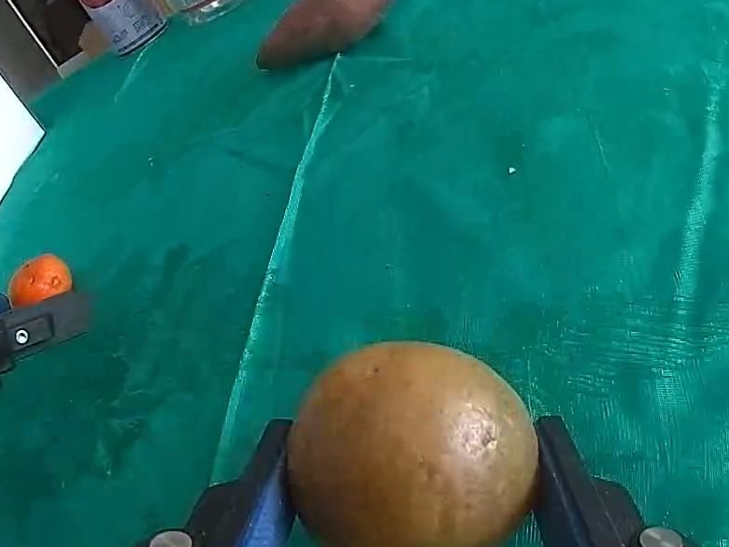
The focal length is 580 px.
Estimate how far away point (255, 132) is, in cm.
26.9
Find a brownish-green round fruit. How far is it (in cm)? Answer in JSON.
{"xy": [413, 461], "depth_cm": 9.3}
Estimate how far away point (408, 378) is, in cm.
10.2
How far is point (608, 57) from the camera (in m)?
0.21
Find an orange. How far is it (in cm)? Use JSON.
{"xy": [41, 279], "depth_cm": 23.0}
